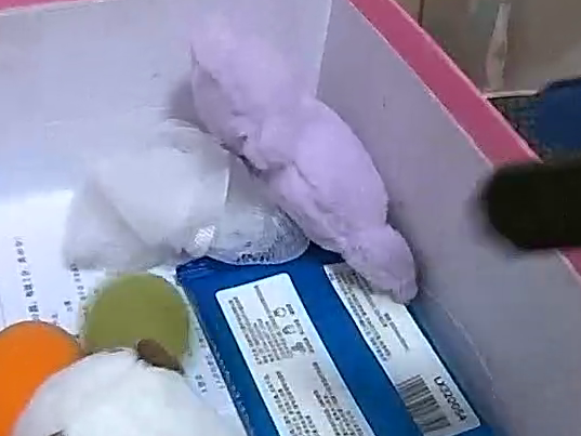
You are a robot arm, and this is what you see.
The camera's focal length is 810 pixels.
The blue wipes pack lies at roughly 290 mm from the camera.
The lilac plush lies at roughly 277 mm from the camera.
The physical length of the lilac plush comes to roughly 120 mm.
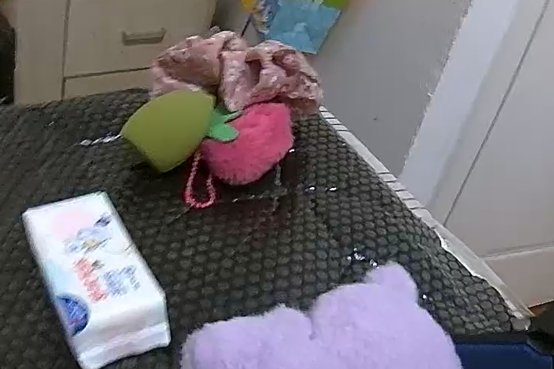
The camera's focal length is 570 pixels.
The hot-pink pompom lies at roughly 322 mm from the camera.
